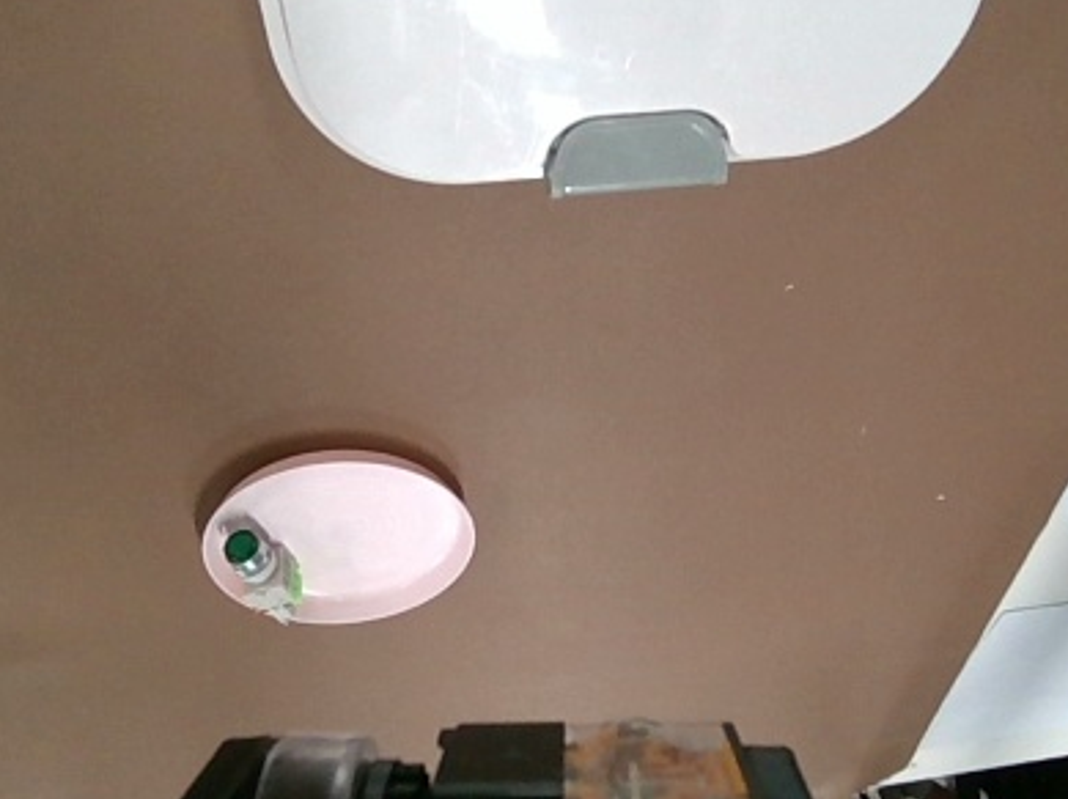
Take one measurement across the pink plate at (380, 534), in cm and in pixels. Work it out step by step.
Real span: about 18.3 cm
Edge pixels: (201, 536), (473, 536)
Span in the image = 473 - 201 = 272 px
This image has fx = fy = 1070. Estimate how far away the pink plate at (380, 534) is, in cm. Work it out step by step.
Depth = focal length * real span / span in the image = 1070 * 18.3 / 272 = 72.0 cm
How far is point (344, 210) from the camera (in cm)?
54.5
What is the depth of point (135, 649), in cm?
80.3
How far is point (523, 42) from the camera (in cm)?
33.5
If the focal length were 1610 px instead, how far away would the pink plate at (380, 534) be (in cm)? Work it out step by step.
Depth = focal length * real span / span in the image = 1610 * 18.3 / 272 = 108.3 cm
